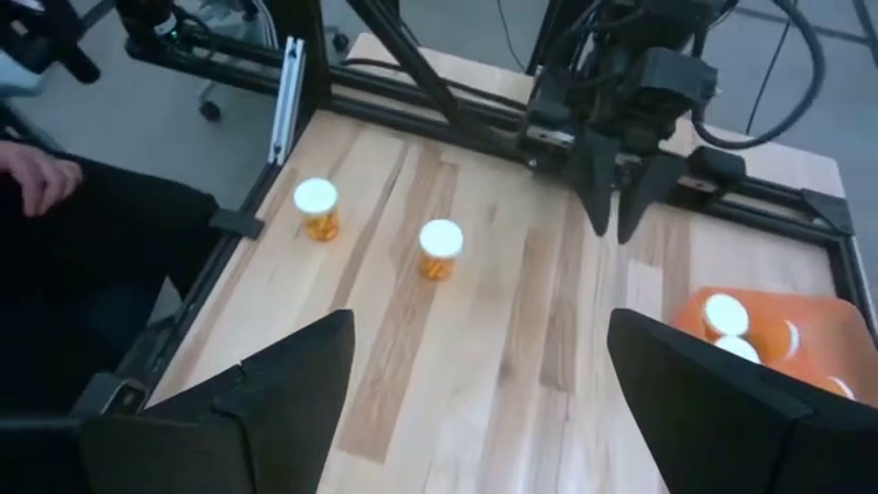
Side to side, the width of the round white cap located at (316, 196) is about 4.5 centimetres.
